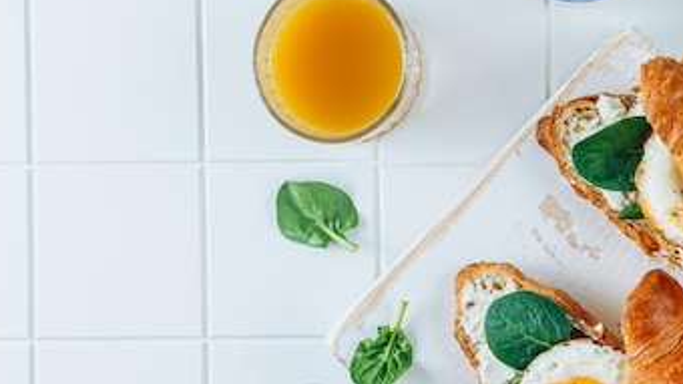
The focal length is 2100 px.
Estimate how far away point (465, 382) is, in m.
1.07
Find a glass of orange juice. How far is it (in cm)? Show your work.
Position in the image: (336, 61)
Edges: (274, 5), (400, 119)
Apparent span = sqrt((400 - 274)^2 + (119 - 5)^2) = 170 px
Actual span ≈ 8.5 cm
Distance = focal length * actual span / apparent span = 2100 * 8.5 / 170 = 105.0 cm
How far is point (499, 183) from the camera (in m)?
1.07
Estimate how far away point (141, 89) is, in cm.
109.6
